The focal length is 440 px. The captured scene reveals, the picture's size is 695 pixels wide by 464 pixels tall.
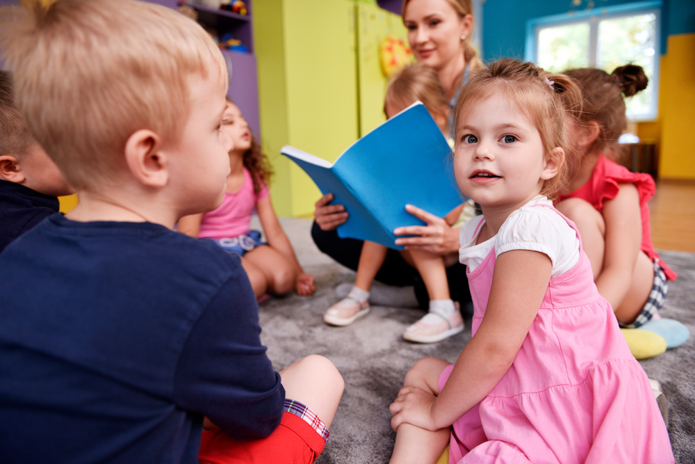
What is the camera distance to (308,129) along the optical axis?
279 cm

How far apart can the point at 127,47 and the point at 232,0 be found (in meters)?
2.42

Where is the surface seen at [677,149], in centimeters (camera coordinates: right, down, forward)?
(306, -77, 409)

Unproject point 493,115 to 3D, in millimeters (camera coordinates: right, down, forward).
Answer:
(189, -152, 573)

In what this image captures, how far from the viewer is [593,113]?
89 cm

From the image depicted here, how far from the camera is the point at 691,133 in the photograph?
4.00 metres

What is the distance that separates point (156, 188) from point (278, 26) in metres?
2.42

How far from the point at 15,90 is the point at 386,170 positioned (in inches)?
26.8

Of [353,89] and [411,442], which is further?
[353,89]

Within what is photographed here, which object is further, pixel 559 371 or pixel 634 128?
pixel 634 128

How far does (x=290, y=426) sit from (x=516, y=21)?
18.1 ft

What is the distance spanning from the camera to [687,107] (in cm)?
399

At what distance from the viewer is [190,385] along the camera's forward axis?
0.39 m

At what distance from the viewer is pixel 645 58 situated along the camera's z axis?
4.54 metres

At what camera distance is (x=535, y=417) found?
1.71 feet

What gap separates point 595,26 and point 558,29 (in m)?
0.36

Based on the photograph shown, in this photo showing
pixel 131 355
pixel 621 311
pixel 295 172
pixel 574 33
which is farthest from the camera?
pixel 574 33

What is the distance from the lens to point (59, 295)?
361mm

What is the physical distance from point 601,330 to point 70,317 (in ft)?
1.91

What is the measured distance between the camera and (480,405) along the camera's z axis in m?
0.58

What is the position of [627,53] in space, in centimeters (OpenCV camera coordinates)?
(296, -188, 466)

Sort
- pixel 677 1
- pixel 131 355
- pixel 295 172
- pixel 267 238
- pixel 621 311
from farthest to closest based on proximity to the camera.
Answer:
pixel 677 1
pixel 295 172
pixel 267 238
pixel 621 311
pixel 131 355

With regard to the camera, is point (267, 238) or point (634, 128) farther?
point (634, 128)
